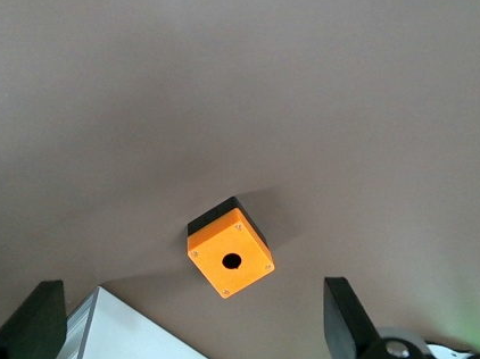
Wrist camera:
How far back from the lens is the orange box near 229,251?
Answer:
0.496 m
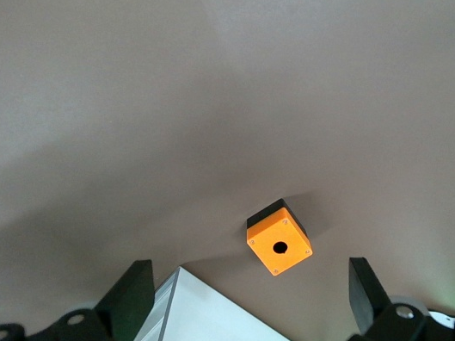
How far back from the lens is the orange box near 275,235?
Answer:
0.494 m
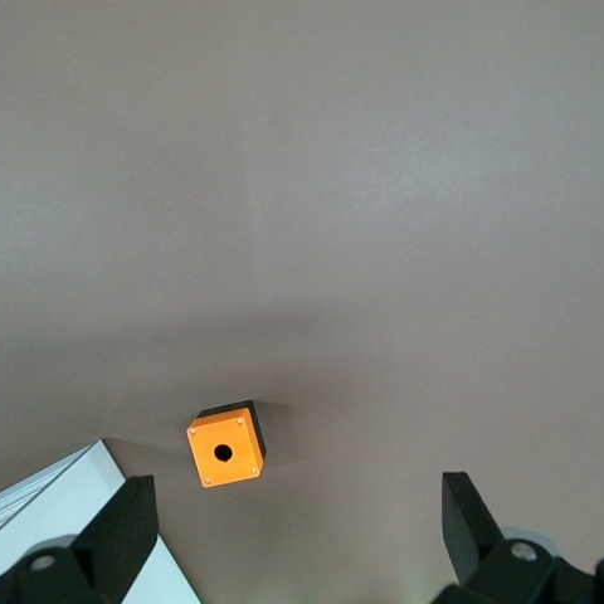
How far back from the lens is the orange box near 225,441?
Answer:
0.581 m
